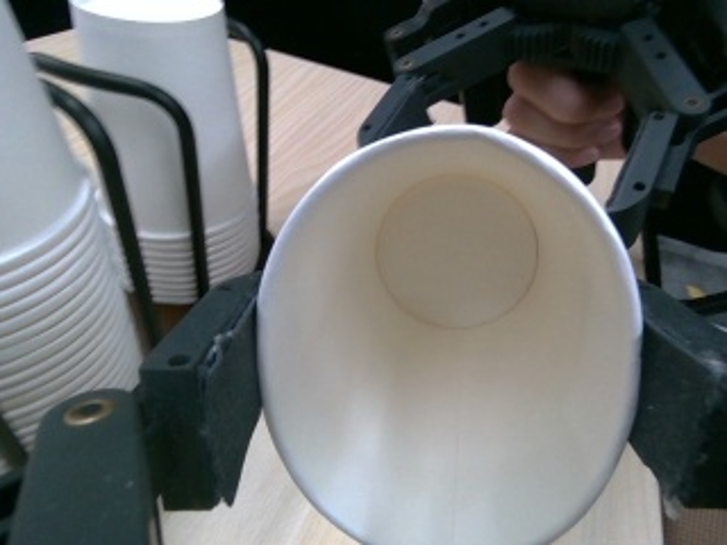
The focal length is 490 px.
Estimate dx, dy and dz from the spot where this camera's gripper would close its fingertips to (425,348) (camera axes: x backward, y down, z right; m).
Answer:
(-0.009, 0.011, 0.002)

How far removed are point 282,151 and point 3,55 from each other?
289mm

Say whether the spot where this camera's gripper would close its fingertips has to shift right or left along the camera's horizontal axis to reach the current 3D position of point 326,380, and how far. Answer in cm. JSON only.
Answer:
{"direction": "left", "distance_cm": 2.1}

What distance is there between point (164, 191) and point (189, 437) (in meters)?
0.162

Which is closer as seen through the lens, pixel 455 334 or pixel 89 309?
pixel 455 334

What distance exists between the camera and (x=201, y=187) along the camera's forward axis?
0.201 meters

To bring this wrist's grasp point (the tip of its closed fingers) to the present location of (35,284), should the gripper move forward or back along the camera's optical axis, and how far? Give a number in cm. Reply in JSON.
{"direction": "forward", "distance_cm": 2.4}

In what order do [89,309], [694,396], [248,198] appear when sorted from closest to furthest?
[694,396] < [89,309] < [248,198]

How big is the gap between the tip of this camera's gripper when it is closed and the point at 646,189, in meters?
0.073

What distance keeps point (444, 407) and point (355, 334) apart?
2.5 centimetres

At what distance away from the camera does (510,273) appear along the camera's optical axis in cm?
12.2

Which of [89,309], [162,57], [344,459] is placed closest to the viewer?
[344,459]

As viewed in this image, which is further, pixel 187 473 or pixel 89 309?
pixel 89 309

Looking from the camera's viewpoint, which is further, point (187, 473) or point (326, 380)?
point (326, 380)

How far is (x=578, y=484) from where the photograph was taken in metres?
0.077

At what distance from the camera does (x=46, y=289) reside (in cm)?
14.1

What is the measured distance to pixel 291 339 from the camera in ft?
0.303

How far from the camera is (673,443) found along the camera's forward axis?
6.3cm

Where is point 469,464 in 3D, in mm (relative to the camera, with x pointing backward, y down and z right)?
(-92, 36, 20)

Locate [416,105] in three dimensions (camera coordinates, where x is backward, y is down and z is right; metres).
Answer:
(-0.186, -0.063, 0.020)

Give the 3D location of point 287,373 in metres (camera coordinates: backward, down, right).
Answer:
(-0.091, 0.018, -0.014)

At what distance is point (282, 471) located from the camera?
208mm

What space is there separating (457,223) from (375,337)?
0.110 feet

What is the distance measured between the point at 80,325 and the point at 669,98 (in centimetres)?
19.7

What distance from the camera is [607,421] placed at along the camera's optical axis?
3.00 inches

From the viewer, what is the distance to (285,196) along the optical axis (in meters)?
0.356

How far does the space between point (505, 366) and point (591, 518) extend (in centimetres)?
14.6
